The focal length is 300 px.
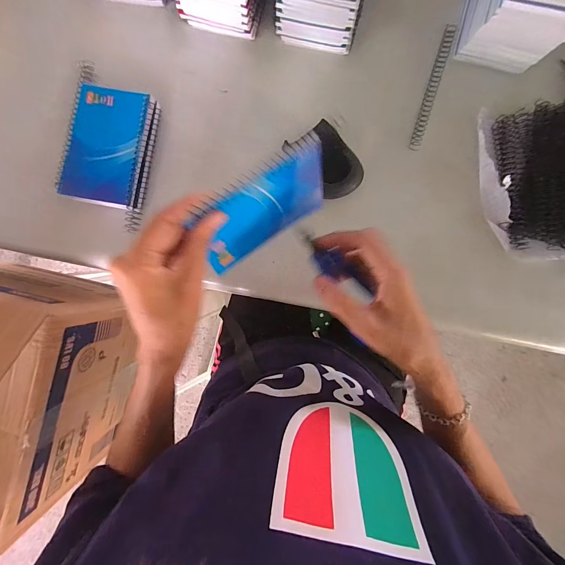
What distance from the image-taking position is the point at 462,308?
0.358m

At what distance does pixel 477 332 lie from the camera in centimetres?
35.3

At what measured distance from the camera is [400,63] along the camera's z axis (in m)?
0.362

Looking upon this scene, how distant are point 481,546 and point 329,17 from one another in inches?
18.78

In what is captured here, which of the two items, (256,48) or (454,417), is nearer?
(454,417)

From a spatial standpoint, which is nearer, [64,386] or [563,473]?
[64,386]

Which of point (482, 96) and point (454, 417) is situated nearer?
point (454, 417)

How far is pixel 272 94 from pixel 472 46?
0.224 m

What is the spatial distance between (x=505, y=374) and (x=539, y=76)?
3.636 ft

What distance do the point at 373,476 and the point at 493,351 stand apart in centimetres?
117.6

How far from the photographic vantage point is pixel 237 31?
360 millimetres

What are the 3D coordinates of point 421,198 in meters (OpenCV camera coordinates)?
(0.162, -0.098, 0.353)

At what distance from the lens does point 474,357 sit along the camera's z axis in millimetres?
1139

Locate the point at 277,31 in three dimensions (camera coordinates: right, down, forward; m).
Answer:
(-0.006, -0.296, 0.358)

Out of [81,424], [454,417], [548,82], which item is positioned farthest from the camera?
[81,424]

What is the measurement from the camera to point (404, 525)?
19.4 centimetres

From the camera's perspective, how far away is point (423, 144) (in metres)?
0.354

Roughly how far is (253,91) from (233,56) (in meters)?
0.050

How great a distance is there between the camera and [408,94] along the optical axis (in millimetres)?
359

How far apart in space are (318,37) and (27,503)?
63.9cm

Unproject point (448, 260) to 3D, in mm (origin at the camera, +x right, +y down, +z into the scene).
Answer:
(196, -25, 357)

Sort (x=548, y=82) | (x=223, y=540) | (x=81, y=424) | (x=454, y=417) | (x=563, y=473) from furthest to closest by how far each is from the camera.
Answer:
(x=563, y=473)
(x=81, y=424)
(x=548, y=82)
(x=454, y=417)
(x=223, y=540)

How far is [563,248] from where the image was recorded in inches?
13.23
